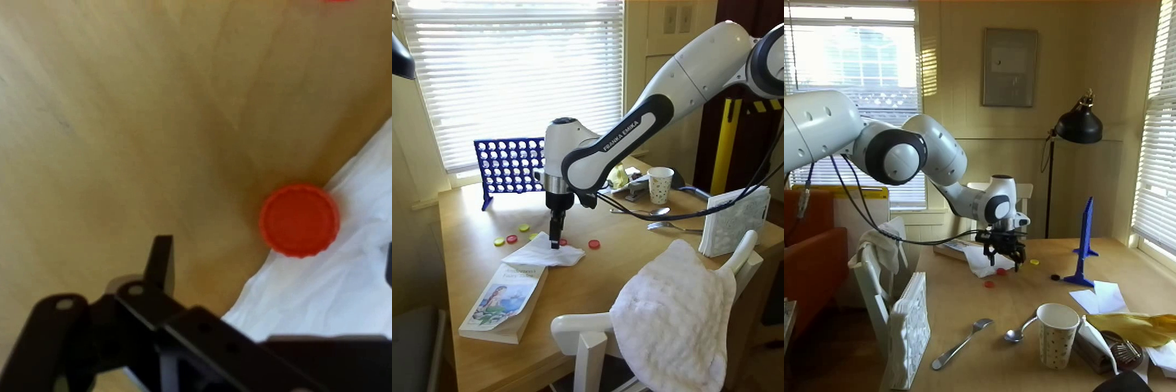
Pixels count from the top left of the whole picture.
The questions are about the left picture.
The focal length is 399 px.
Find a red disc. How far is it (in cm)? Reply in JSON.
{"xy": [300, 220], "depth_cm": 16.2}
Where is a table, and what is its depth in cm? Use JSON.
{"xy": [75, 136], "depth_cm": 15.3}
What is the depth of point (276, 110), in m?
0.15
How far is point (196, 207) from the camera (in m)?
0.17
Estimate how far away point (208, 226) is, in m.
0.17
